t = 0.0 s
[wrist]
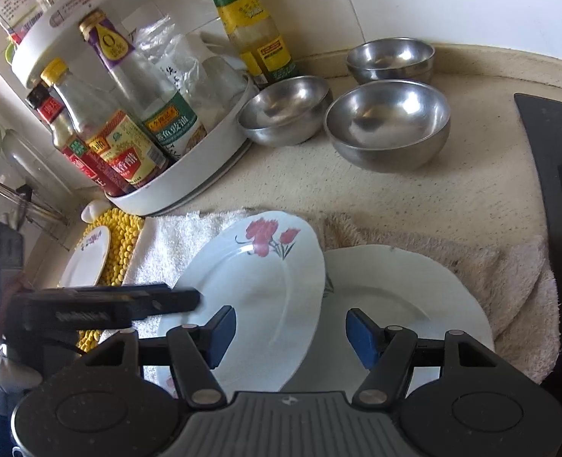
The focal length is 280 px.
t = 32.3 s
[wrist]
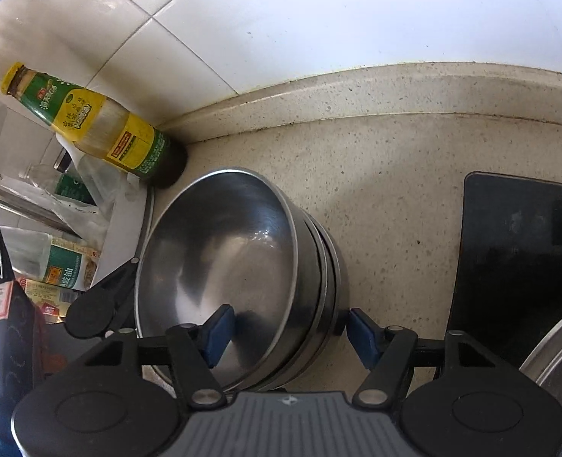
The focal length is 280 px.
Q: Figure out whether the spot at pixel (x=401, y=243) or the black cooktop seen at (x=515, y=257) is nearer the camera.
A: black cooktop seen at (x=515, y=257)
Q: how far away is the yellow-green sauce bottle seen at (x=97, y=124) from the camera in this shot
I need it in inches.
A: 10
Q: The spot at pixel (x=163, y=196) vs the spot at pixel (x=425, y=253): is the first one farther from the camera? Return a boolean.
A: True
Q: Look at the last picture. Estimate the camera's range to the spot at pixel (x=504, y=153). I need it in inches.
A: 6
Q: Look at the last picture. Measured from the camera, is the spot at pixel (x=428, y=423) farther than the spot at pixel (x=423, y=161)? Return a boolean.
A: False
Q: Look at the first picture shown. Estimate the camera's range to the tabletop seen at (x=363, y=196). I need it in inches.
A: 10
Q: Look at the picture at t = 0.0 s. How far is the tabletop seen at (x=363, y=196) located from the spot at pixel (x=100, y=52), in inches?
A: 13
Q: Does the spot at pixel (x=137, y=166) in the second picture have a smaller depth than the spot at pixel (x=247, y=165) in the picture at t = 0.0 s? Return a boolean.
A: True
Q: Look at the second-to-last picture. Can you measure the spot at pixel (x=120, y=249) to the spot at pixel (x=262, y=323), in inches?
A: 11
